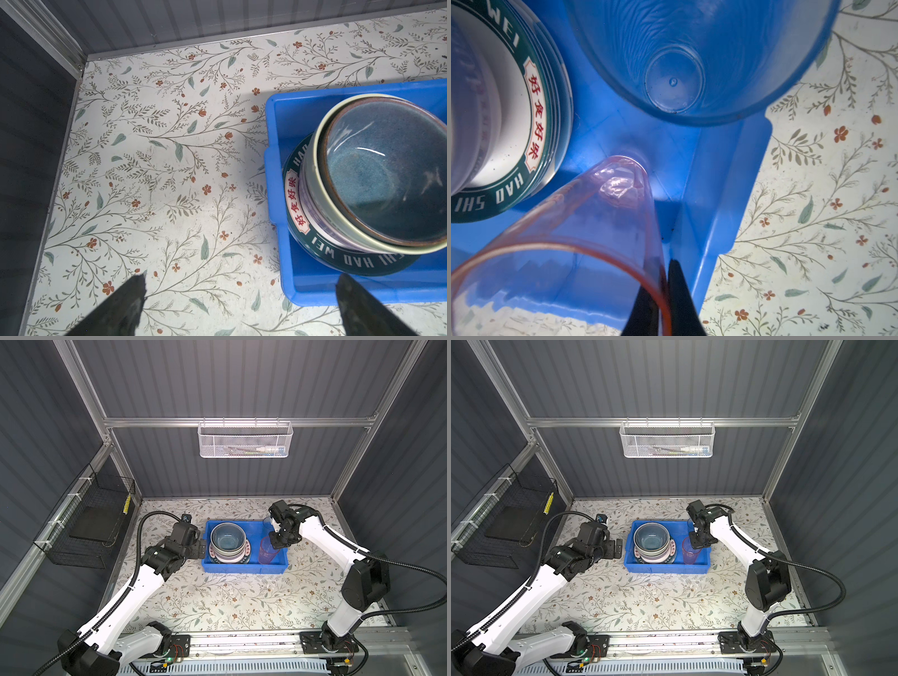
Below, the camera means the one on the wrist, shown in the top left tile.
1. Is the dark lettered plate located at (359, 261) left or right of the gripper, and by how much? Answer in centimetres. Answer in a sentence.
Laterally, the dark lettered plate located at (359, 261) lies away from the gripper tips by 15.7 cm to the right.
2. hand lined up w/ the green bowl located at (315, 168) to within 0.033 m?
No
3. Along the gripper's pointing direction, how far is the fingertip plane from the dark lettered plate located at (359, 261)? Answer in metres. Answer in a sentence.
Along where the gripper points, the separation between its tips and the dark lettered plate located at (359, 261) is 0.112 m.
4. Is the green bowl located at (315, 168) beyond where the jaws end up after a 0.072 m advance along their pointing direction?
Yes
